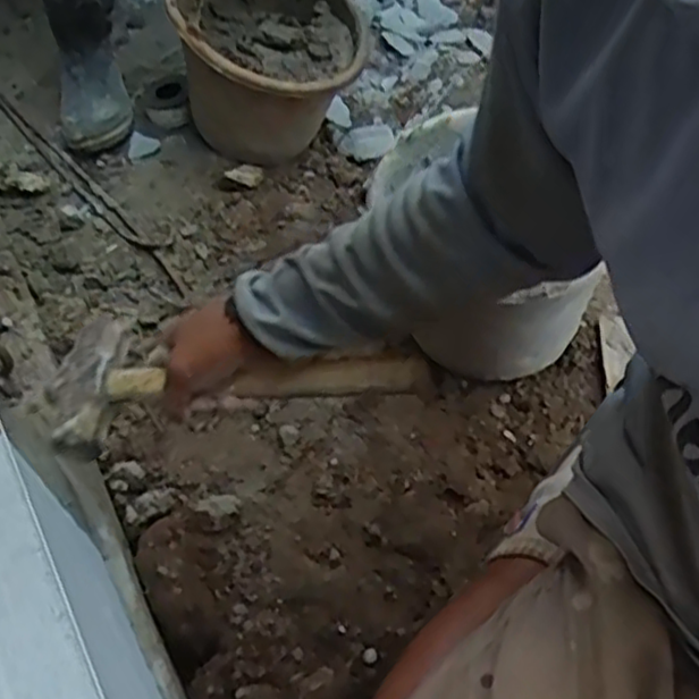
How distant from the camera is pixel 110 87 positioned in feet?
4.011

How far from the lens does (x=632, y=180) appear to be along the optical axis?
0.909 feet

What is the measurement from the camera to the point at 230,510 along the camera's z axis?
2.616 ft

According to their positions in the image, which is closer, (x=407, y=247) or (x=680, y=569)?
(x=680, y=569)

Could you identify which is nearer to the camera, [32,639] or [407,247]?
[32,639]

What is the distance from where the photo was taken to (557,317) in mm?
771

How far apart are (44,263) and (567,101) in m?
0.869

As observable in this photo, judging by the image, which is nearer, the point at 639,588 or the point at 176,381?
the point at 639,588

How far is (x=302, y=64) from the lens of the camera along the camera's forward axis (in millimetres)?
1073

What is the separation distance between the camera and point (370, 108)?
4.124 feet

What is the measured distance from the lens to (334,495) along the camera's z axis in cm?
80.9

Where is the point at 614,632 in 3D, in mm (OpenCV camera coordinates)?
(136, 146, 410)

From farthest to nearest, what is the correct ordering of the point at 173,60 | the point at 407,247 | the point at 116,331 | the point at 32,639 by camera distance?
1. the point at 173,60
2. the point at 116,331
3. the point at 407,247
4. the point at 32,639

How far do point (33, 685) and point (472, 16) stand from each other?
1265 mm

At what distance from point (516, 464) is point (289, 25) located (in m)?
0.741

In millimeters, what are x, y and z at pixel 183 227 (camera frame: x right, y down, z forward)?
(-224, -164, 1057)

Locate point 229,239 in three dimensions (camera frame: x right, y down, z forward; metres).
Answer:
(-0.159, -0.146, 1.047)

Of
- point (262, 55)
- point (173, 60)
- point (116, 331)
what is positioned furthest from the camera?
point (173, 60)

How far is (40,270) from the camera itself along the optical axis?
1.009 metres

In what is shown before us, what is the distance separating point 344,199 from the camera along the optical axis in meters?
1.101

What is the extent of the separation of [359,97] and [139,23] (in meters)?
0.541

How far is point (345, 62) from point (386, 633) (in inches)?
29.19

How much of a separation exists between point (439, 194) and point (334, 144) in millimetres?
722
